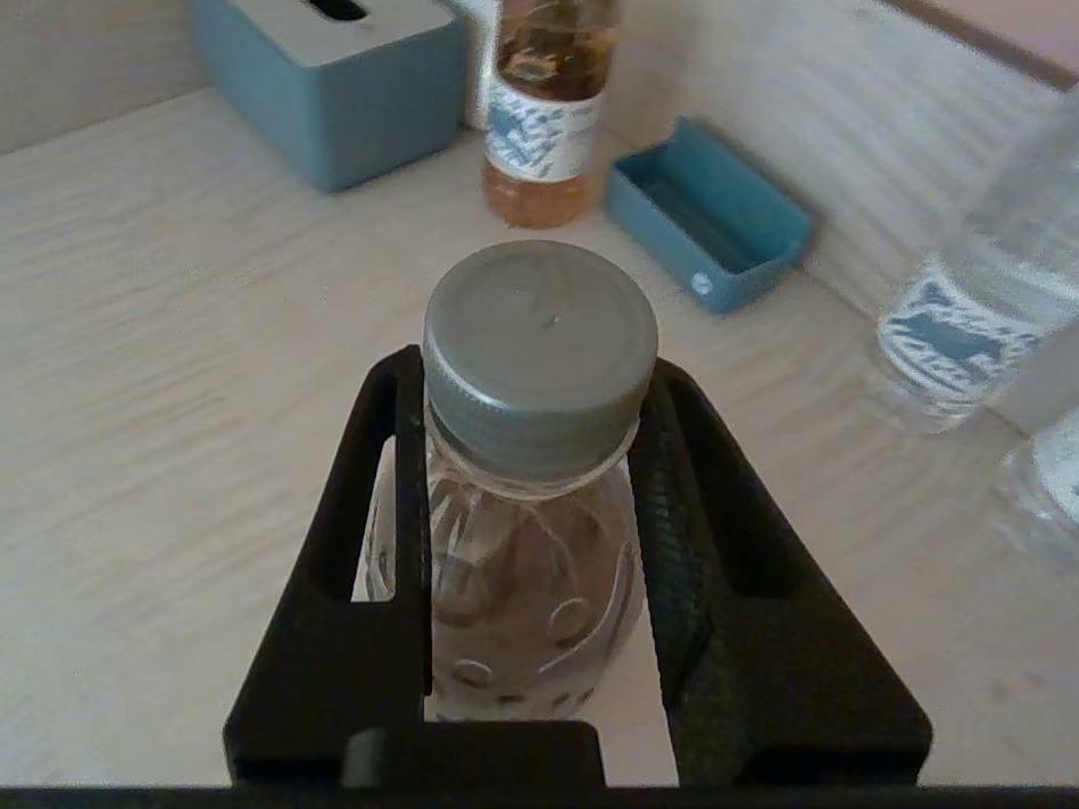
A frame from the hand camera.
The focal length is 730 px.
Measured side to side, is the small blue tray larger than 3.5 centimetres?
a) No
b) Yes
b
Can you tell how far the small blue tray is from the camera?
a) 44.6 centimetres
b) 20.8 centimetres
a
